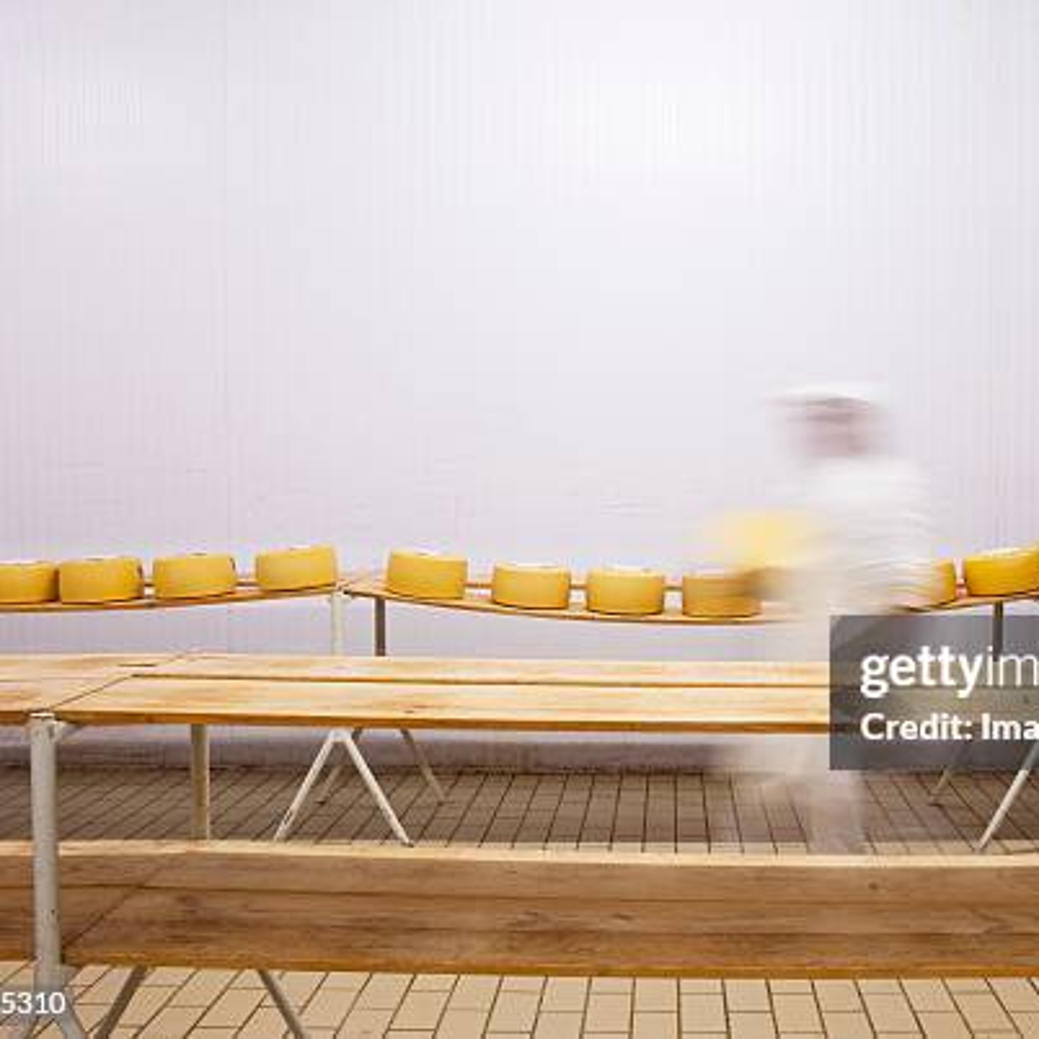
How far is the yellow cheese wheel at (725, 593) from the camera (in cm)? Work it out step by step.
Edge pixels: (681, 598), (760, 598)
Real size ≈ 31.9 cm
Size in the image = 760 − 681 = 79 px
Focal length ≈ 1260 px
Depth = focal length × real size ÷ size in the image = 1260 × 31.9 ÷ 79 = 508.8 cm
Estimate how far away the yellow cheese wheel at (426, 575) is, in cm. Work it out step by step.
Edge pixels: (384, 572), (468, 581)
Real size ≈ 33.7 cm
Size in the image = √((468 − 384)² + (581 − 572)²) = 84 px
Depth = focal length × real size ÷ size in the image = 1260 × 33.7 ÷ 84 = 505.5 cm
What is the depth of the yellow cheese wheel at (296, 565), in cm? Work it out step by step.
Edge pixels: (253, 571), (339, 565)
Real size ≈ 34.7 cm
Size in the image = √((339 − 253)² + (571 − 565)²) = 86 px
Depth = focal length × real size ÷ size in the image = 1260 × 34.7 ÷ 86 = 508.4 cm
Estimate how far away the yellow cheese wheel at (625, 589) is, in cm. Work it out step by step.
Edge pixels: (584, 590), (665, 593)
Real size ≈ 32.5 cm
Size in the image = √((665 − 584)² + (593 − 590)²) = 81 px
Depth = focal length × real size ÷ size in the image = 1260 × 32.5 ÷ 81 = 505.6 cm
